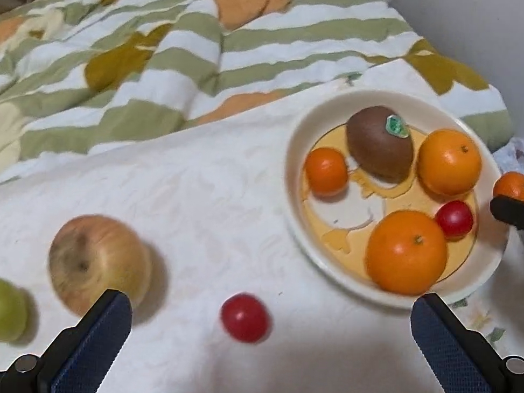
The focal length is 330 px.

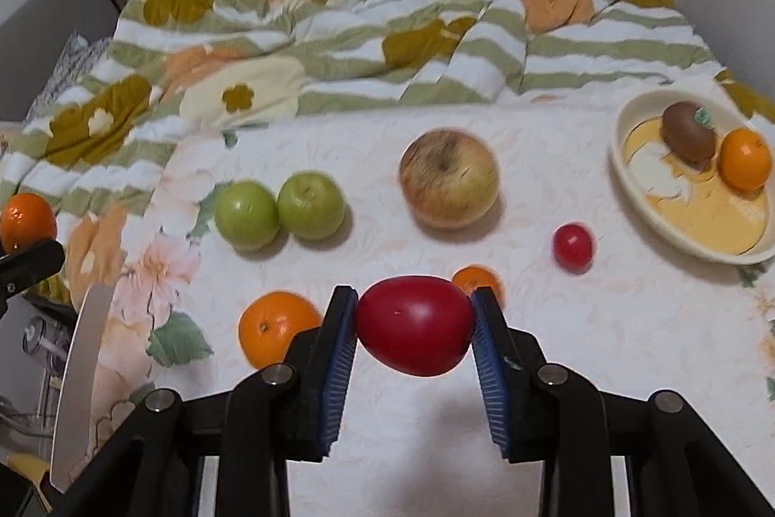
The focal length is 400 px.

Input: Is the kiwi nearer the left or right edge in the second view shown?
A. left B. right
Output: B
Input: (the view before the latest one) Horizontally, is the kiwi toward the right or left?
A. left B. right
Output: B
